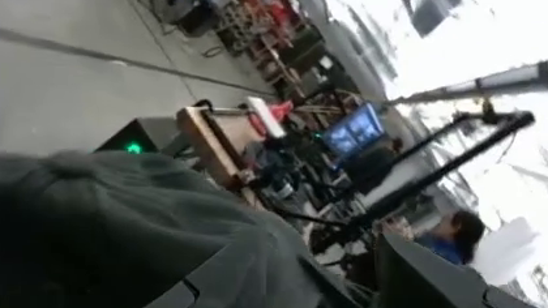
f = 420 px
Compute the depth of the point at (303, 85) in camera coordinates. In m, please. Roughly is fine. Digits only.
5.8
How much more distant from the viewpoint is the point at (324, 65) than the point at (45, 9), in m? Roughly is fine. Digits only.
2.7
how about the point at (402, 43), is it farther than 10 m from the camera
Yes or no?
No
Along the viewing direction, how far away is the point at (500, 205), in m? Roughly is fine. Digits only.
5.2
